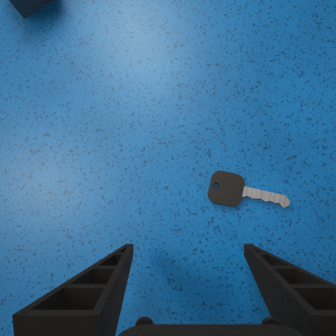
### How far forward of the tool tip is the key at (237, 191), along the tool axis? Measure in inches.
0.8 inches.

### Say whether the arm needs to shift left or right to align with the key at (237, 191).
Right.

